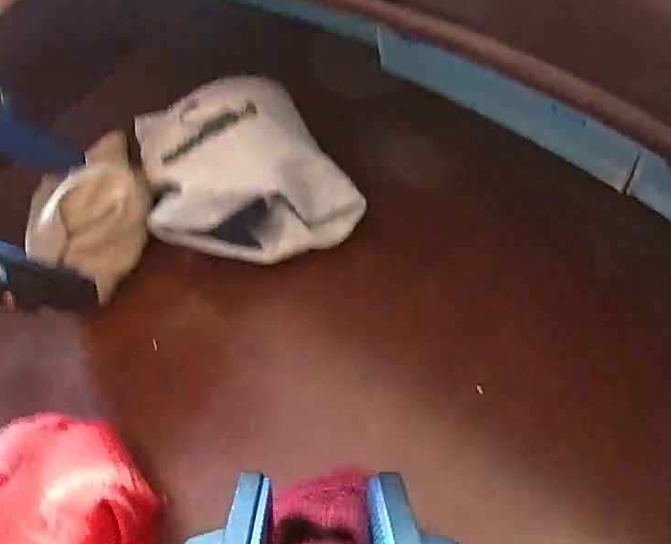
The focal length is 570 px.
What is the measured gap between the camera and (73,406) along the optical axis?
158 mm

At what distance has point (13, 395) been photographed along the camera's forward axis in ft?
0.534

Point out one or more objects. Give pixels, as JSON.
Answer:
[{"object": "drawer floor", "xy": [539, 355]}]

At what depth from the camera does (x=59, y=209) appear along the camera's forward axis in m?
0.159

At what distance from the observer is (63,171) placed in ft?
0.550

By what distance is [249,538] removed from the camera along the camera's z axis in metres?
0.092
